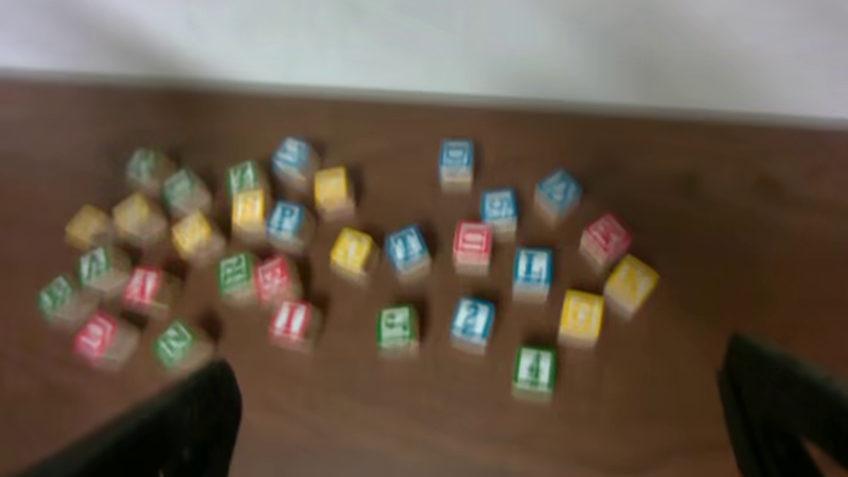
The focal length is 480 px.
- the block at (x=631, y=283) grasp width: 31 mm
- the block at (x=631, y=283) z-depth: 383 mm
